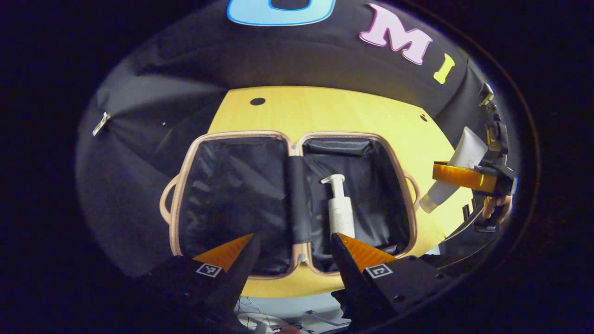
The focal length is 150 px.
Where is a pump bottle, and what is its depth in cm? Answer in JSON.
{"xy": [340, 208], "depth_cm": 23.8}
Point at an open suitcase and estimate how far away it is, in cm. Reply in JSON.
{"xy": [189, 159], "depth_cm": 24.9}
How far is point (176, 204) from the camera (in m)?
0.20
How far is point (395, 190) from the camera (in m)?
0.25
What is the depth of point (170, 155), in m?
0.45
